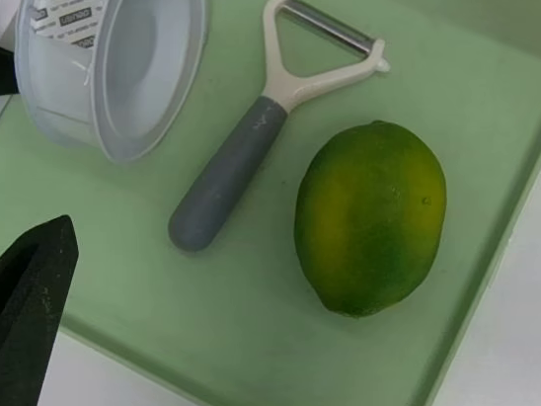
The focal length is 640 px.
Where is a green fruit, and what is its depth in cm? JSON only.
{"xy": [373, 185], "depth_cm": 25.5}
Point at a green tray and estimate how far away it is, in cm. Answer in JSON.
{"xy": [211, 318], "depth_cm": 32.2}
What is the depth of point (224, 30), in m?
0.343
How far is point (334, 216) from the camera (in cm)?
25.9
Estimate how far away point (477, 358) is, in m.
0.304
